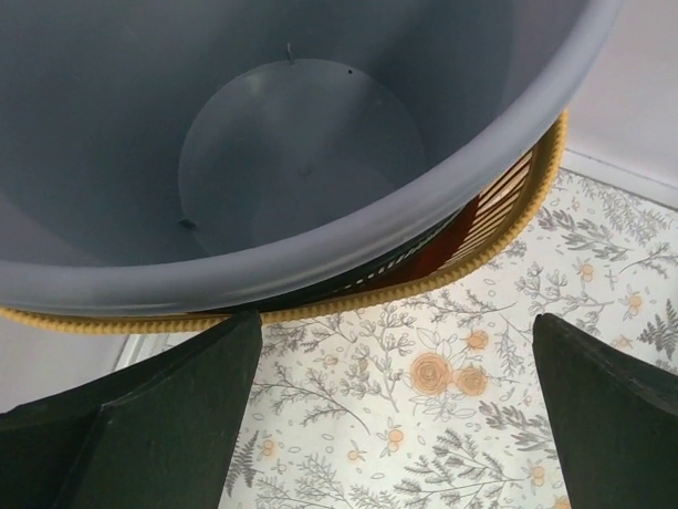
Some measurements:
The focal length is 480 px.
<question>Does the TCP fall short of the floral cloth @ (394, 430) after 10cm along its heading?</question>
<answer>No</answer>
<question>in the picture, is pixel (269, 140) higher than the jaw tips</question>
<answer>Yes.</answer>
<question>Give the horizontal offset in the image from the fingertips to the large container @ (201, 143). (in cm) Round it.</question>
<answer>Should be 15cm left.</answer>
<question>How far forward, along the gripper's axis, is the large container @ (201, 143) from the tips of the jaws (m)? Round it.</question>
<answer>The large container @ (201, 143) is 0.22m ahead.</answer>
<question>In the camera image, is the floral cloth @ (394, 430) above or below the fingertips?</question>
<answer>The floral cloth @ (394, 430) appears below the fingertips in the camera image.</answer>
